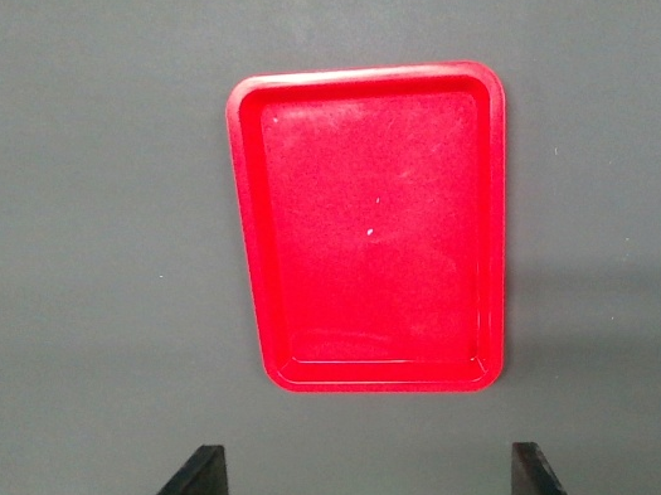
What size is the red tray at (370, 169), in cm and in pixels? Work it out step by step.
Actual size ≈ 33.5 cm
Edge pixels: (365, 69), (365, 391)
Size in the image = 391 − 69 = 322 px
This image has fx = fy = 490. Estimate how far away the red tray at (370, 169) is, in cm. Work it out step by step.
Depth = focal length × actual size ÷ size in the image = 490 × 33.5 ÷ 322 = 51.0 cm
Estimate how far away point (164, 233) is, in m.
0.538
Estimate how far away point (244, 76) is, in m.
0.479
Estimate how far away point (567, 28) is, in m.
0.443
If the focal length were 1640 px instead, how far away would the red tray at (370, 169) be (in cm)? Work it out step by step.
Depth = focal length × actual size ÷ size in the image = 1640 × 33.5 ÷ 322 = 170.6 cm
